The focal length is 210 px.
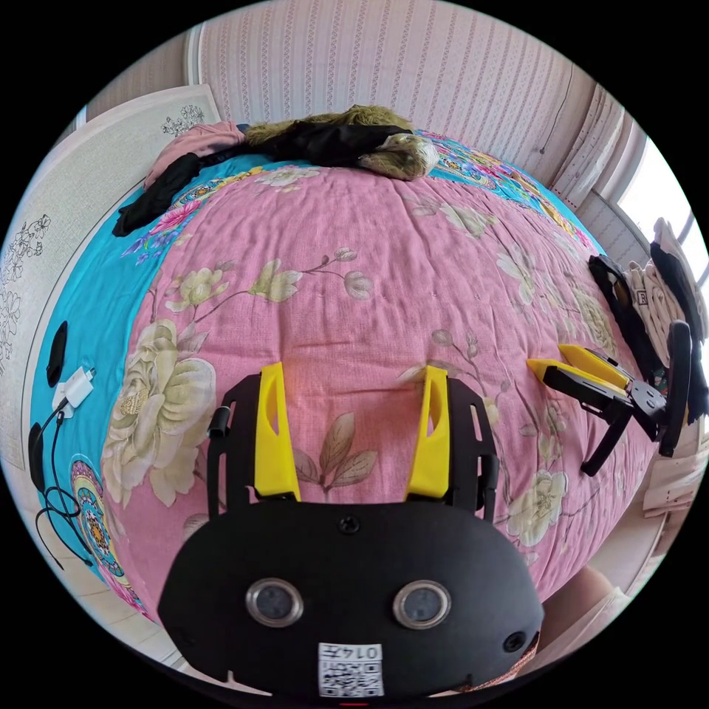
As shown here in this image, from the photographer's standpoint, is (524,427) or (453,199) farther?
(453,199)

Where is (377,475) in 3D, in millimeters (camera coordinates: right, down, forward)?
(16, 95, 158)

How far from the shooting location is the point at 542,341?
24.1 centimetres

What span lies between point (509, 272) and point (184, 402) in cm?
50.0

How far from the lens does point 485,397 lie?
0.191 m

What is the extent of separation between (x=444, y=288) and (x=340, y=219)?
0.188 m

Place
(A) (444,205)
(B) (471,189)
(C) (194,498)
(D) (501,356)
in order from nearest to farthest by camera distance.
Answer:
(C) (194,498)
(D) (501,356)
(A) (444,205)
(B) (471,189)

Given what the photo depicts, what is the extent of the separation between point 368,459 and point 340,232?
0.288 metres

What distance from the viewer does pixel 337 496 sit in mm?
148

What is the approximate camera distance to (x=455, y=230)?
0.304 metres

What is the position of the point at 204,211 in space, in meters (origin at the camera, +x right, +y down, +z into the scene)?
(-0.320, -0.314, 0.292)

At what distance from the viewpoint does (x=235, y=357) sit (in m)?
0.191

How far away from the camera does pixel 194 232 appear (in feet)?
0.859

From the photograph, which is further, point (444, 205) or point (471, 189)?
point (471, 189)

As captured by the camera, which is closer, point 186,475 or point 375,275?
point 186,475

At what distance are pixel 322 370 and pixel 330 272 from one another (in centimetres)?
12.1

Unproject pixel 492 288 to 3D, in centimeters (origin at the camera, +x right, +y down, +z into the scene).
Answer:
(19.9, -10.9, 25.9)

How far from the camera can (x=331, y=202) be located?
29.8 cm

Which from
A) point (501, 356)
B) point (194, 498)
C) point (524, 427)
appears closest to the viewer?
point (194, 498)

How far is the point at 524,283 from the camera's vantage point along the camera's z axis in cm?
28.6

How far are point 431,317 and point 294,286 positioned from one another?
6.29 inches

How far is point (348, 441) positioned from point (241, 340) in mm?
146

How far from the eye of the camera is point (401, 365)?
7.85 inches
